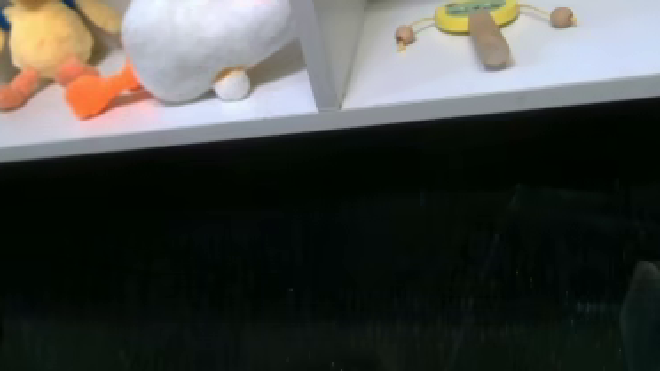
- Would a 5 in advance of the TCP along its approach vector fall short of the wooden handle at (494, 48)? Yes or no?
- yes
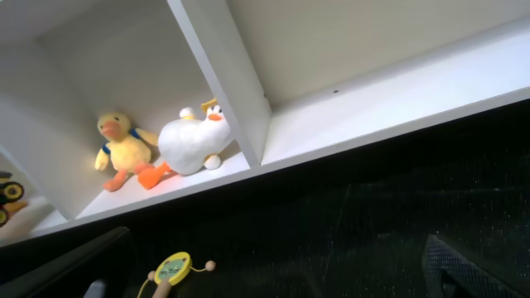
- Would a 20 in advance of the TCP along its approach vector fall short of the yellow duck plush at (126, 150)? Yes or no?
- no
